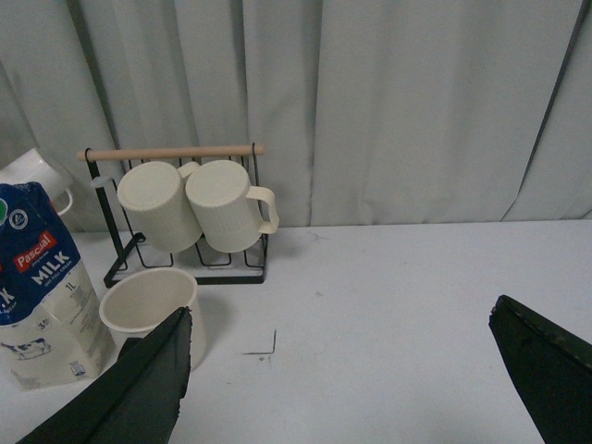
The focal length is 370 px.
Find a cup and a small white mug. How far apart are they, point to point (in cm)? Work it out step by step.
Cup: pixel (223, 198), depth ≈ 41.2 cm
Small white mug: pixel (151, 191), depth ≈ 41.8 cm
Offset in the image plane ≈ 8.4 cm
Depth offset = 41.8 − 41.2 = 0.6 cm
Distance = √(offset in the image plane² + depth offset²) = √(8.4² + 0.6²) = 8.4 cm
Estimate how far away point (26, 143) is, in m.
0.533
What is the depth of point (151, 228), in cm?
43.8
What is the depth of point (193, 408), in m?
0.353
